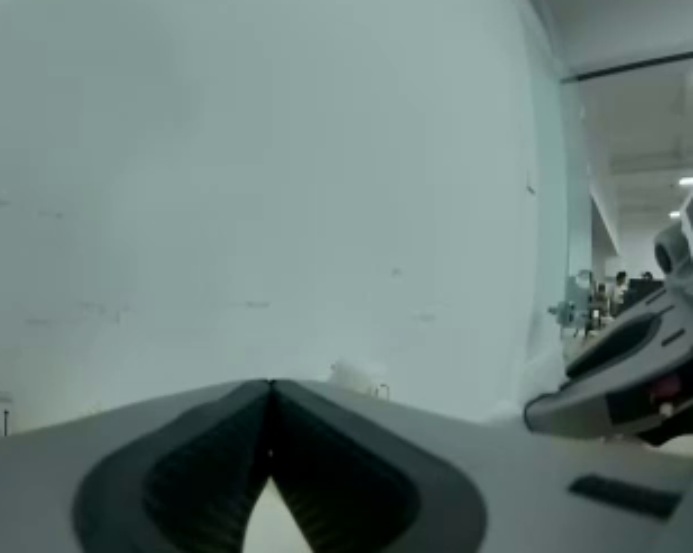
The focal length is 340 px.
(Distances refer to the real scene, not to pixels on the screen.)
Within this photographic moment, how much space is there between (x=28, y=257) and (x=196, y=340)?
0.627 ft

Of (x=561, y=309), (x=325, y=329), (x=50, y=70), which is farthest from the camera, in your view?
(x=561, y=309)

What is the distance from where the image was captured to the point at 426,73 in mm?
624

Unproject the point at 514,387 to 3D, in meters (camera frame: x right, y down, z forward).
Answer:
(0.547, 0.366, 1.097)

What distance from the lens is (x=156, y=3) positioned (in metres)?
0.258

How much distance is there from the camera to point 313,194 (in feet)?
1.444

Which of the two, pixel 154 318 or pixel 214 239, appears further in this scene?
pixel 214 239

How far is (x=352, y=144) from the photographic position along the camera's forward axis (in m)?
0.484

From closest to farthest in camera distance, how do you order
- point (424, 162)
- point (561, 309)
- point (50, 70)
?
1. point (50, 70)
2. point (424, 162)
3. point (561, 309)

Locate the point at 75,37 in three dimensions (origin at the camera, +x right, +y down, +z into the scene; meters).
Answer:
(-0.256, -0.231, 0.209)

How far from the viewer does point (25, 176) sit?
20.5 centimetres

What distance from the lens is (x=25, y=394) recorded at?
0.223 meters

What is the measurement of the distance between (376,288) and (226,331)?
10.09 inches

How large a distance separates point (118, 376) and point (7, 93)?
29.7 centimetres

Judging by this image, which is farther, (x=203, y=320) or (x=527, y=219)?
(x=527, y=219)

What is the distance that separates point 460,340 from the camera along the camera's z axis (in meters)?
0.765

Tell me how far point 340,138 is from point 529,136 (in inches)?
37.67

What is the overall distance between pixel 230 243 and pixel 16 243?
219 mm

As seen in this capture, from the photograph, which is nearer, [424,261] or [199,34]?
[199,34]

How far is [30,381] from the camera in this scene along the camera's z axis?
0.743 ft

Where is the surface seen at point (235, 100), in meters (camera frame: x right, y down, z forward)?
(-0.124, -0.206, 0.344)

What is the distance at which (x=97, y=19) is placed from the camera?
8.63 inches

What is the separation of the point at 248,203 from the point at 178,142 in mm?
106
